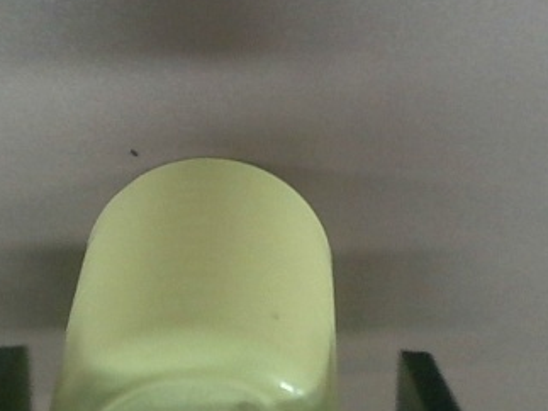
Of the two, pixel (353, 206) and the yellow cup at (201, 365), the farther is pixel (353, 206).
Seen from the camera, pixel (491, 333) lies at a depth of 8.6 inches.
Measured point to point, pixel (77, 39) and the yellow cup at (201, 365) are 4.1 inches apart.
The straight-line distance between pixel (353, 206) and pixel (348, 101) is 1.3 inches.
